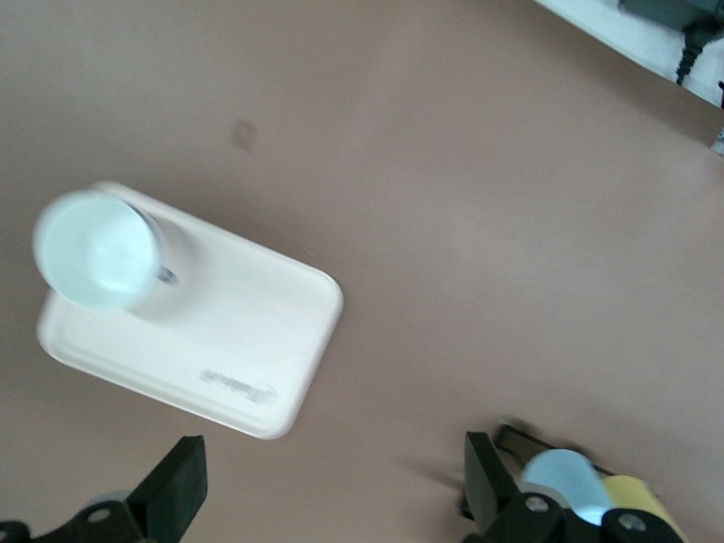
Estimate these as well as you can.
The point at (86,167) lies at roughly 48.8 cm from the camera.
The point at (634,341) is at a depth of 54.1 cm.
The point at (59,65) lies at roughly 47.2 cm from the camera.
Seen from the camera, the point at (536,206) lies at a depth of 51.2 cm.
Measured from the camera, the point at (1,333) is 51.3 cm away.
